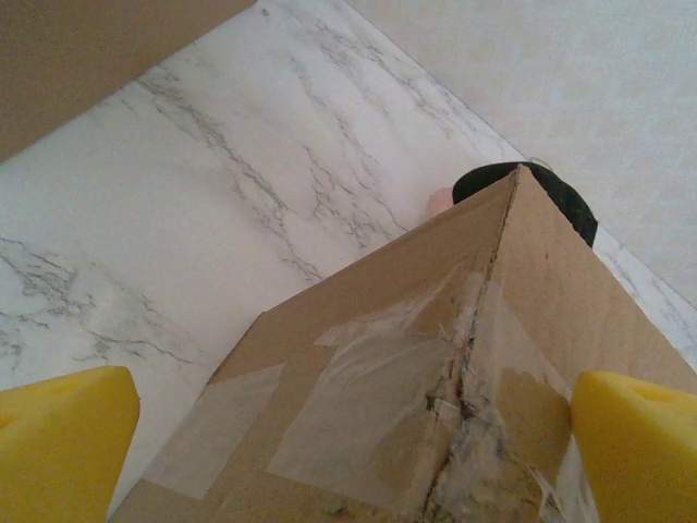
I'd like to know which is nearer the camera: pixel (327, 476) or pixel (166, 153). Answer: pixel (327, 476)
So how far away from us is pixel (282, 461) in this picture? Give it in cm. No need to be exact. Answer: 10 centimetres
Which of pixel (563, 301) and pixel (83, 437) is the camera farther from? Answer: pixel (563, 301)
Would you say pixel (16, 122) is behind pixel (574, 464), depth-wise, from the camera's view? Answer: yep
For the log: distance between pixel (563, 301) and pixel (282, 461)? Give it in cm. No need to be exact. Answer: 8 centimetres
